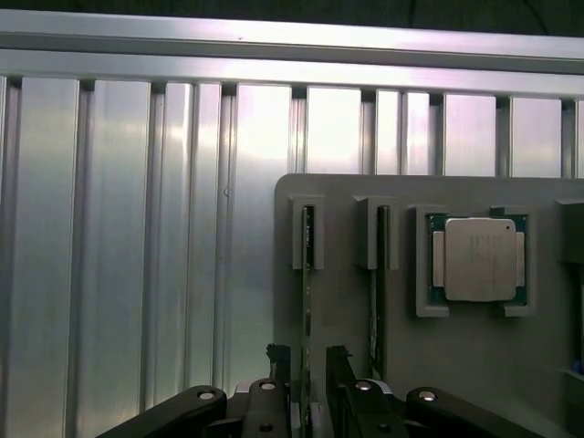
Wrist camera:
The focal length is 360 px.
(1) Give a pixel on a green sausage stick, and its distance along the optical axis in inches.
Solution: no green sausage stick in this image
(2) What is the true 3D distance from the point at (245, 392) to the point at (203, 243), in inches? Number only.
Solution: 4.2
